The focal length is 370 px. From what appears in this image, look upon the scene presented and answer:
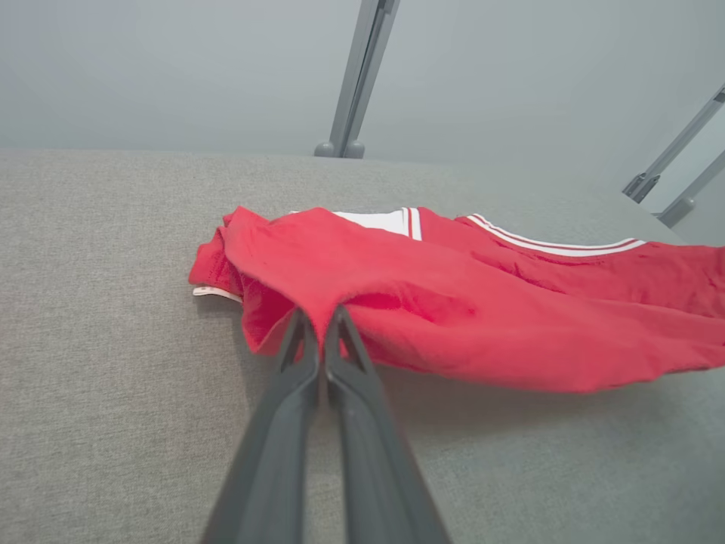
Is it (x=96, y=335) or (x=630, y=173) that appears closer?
(x=96, y=335)

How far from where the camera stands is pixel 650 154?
1096 mm

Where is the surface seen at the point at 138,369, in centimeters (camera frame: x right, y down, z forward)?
(-13.0, 5.7, 20.0)

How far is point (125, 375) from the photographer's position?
7.69 inches

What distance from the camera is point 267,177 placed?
378mm

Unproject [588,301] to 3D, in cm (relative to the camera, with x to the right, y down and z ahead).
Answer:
(15.9, 2.1, 27.0)

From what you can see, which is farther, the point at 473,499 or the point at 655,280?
the point at 655,280

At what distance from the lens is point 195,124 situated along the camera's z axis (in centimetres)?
61.0

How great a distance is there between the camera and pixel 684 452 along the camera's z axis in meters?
0.288

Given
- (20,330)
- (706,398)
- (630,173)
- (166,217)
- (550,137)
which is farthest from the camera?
(630,173)

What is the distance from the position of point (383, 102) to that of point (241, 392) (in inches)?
26.27

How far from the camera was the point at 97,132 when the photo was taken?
554 millimetres

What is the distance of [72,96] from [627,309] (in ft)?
2.360

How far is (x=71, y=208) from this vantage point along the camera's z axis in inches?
10.71

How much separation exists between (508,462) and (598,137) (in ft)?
3.318

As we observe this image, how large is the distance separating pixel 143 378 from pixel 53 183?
21.9cm

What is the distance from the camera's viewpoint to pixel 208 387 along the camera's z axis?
0.673 ft

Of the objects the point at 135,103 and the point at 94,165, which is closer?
the point at 94,165

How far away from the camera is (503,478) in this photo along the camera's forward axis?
22.7cm

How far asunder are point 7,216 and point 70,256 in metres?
0.073

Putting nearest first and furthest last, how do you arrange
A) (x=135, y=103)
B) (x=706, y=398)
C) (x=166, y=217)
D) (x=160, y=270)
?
1. (x=160, y=270)
2. (x=166, y=217)
3. (x=706, y=398)
4. (x=135, y=103)

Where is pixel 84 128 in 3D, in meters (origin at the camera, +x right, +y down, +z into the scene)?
(-0.436, -0.228, 0.542)

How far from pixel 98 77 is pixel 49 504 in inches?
22.98
